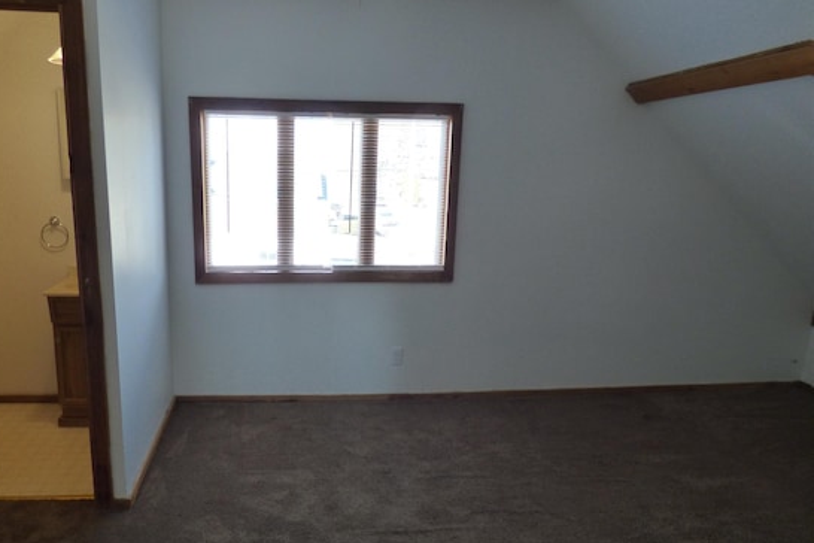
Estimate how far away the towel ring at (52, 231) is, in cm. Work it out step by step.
Edges: (54, 215), (54, 252)
Physical size ~ 24.1 cm
Size in pixels = 252 - 215 = 37 px
Focal length ~ 580 px
Distance = focal length * physical size / size in pixels = 580 * 24.1 / 37 = 377.8 cm
